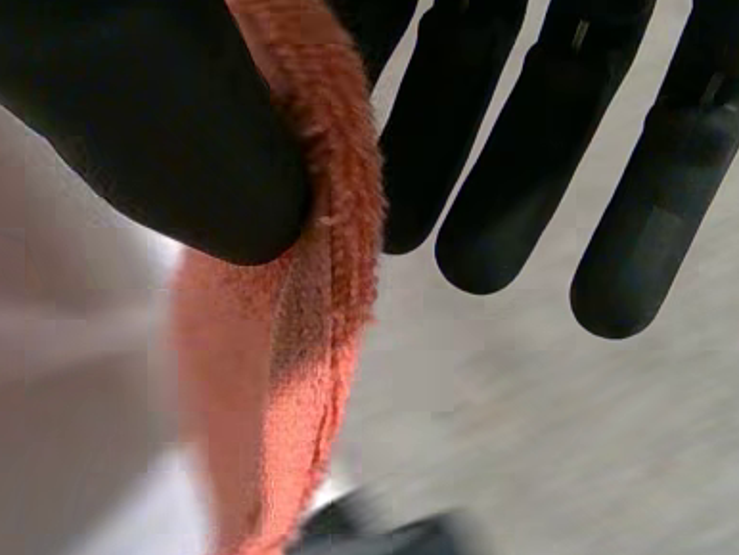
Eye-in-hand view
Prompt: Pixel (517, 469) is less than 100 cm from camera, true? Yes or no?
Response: Yes.

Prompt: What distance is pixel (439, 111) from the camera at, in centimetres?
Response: About 13.5 cm.

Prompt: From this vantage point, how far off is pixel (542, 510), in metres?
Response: About 0.563 m.

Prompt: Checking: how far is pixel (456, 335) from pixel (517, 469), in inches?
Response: About 4.4 in.

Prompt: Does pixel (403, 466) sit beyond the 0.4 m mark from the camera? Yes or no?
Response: Yes.

